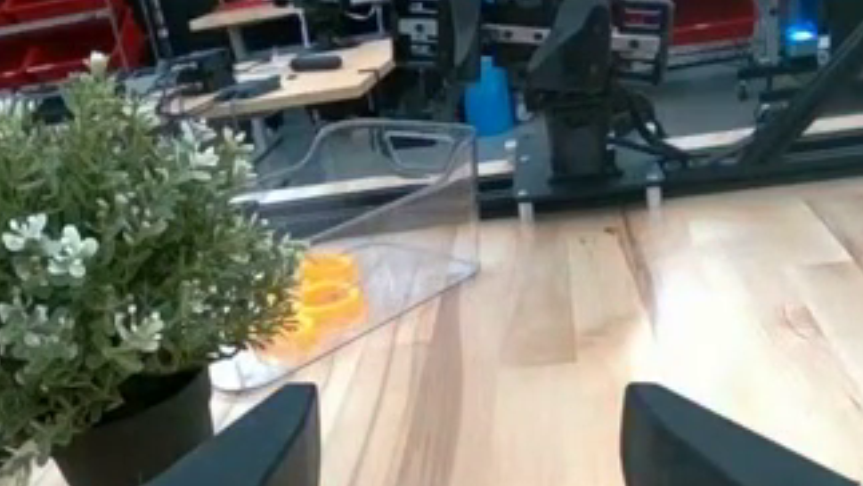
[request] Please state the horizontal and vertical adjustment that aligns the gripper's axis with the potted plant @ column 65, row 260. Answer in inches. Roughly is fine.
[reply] 5 to the left, 2 down
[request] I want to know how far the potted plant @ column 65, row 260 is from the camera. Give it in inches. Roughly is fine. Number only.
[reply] 12
